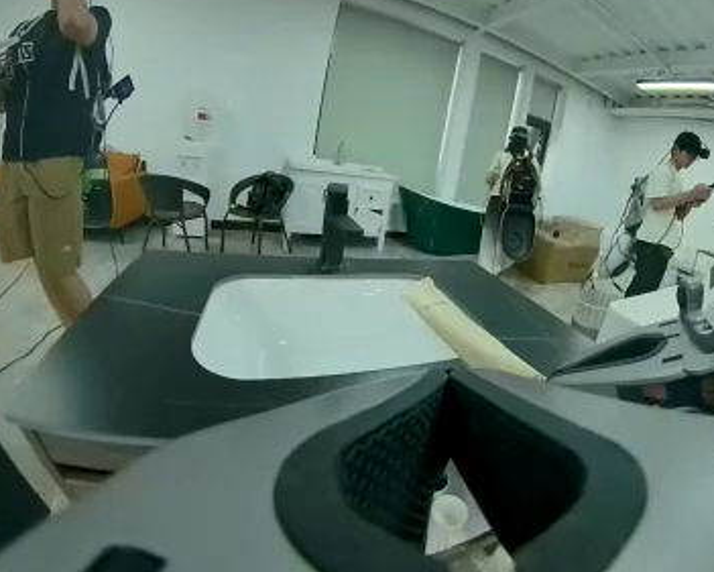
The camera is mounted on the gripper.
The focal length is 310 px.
[request] How much further away from here is pixel x=489, y=104 than pixel x=255, y=210 (m)? A rough figure will do.
[reply] 0.7
[request] Estimate depth: pixel x=658, y=275. (in m) A rough figure will do.
[reply] 1.5
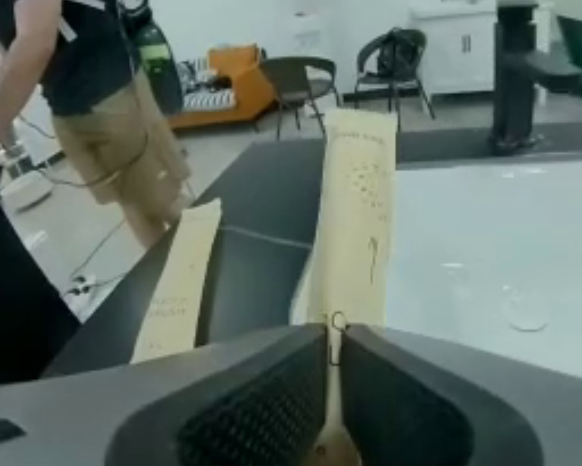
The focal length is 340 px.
[request] Estimate depth: pixel x=437, y=126. (in m) A rough figure will do.
[reply] 2.2
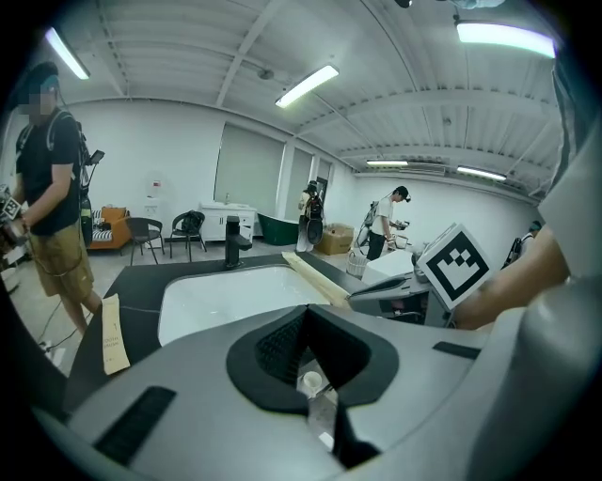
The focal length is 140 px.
[request] Estimate depth: pixel x=280, y=152. (in m) A rough figure will do.
[reply] 3.3
